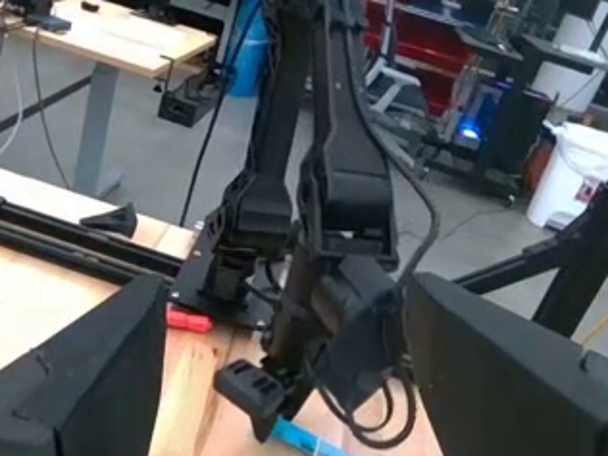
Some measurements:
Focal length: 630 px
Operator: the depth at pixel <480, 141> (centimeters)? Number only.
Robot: 409.5
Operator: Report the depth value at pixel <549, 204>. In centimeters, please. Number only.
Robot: 388.8
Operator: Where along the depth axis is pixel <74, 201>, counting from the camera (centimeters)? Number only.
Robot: 88.6
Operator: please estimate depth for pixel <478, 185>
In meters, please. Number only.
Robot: 4.174
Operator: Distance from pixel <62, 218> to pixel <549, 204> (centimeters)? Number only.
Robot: 355.4
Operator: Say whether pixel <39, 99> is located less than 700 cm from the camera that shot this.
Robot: Yes
